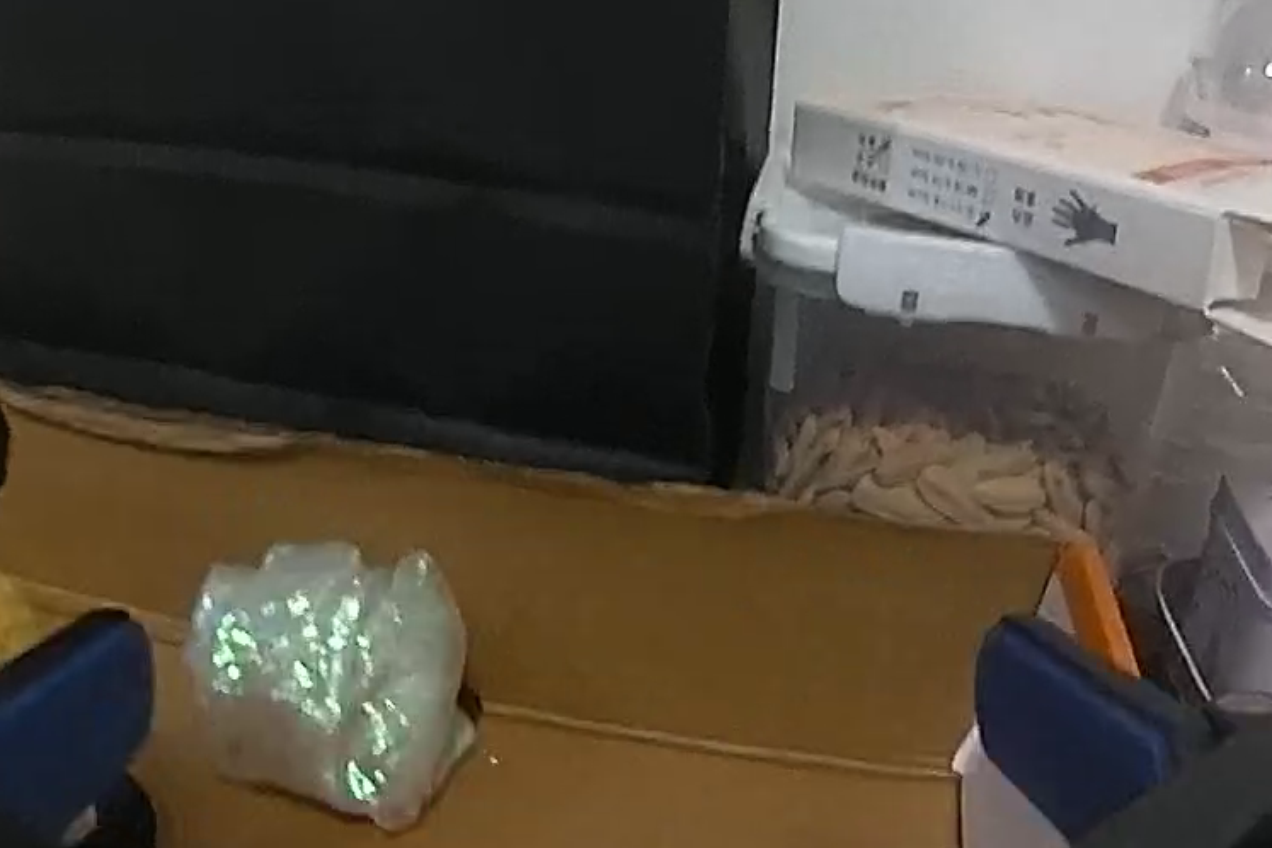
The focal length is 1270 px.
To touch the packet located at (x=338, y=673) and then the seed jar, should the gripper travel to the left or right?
right

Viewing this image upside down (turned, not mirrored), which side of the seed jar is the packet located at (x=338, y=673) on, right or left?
right

